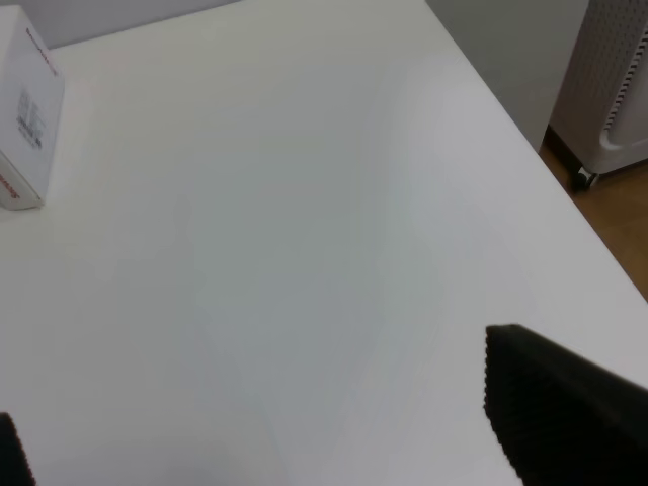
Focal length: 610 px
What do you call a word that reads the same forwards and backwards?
A palindrome
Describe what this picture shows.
It shows a mostly empty white table seen from above, with a printed white box near the left edge, dark gripper parts in the lower corners, and a pale grey wheeled object on the floor at the upper right.
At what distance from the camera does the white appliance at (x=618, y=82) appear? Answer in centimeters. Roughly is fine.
114
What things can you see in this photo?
A white tabletop, a white box with printing on it, part of a pale grey object on a wheel, some brown floor and dark gripper parts.
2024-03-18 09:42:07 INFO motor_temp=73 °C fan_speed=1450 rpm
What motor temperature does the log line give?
73 °C
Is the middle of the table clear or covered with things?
The middle of the table is clear, with nothing on it.
